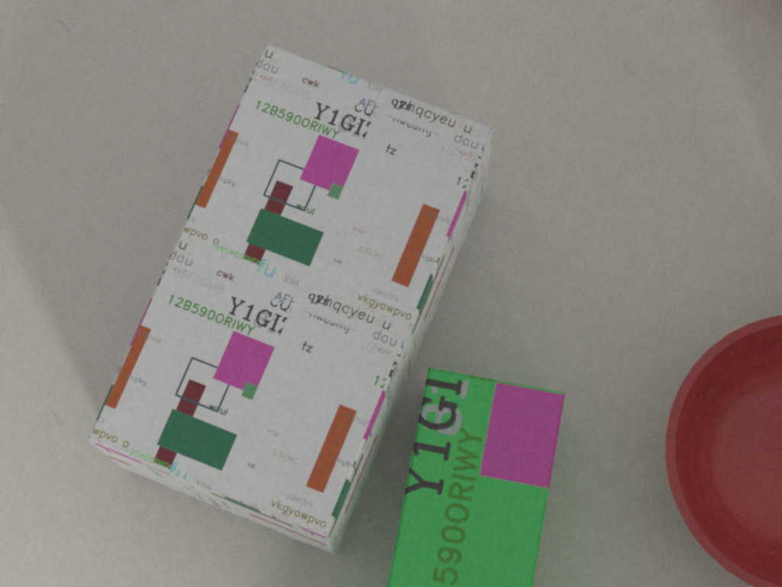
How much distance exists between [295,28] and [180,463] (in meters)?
0.171

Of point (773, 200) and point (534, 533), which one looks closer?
point (534, 533)

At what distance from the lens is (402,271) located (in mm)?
473

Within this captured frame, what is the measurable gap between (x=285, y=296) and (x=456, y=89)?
0.386 feet

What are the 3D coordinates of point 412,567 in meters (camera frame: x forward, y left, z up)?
(0.477, -0.006, -0.079)

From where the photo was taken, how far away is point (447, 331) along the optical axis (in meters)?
0.532

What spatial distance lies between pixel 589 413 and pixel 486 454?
0.054 meters

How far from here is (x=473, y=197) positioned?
50.8cm

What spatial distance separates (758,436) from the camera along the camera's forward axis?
51.8 centimetres

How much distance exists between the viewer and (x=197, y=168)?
1.792 ft

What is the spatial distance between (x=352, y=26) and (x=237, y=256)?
119 millimetres

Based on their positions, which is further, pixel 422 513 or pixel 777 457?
pixel 777 457

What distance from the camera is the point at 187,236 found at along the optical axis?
477 millimetres

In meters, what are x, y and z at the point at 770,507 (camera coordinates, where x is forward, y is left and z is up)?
(0.513, -0.119, -0.067)

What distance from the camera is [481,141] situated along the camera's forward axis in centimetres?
48.2

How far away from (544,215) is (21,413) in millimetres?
182

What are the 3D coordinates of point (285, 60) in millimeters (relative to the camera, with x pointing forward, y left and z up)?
(489, 32, 69)

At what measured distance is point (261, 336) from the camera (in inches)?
18.47

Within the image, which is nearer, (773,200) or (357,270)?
(357,270)

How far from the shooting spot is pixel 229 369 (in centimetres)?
46.7

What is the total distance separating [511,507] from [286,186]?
0.114 metres
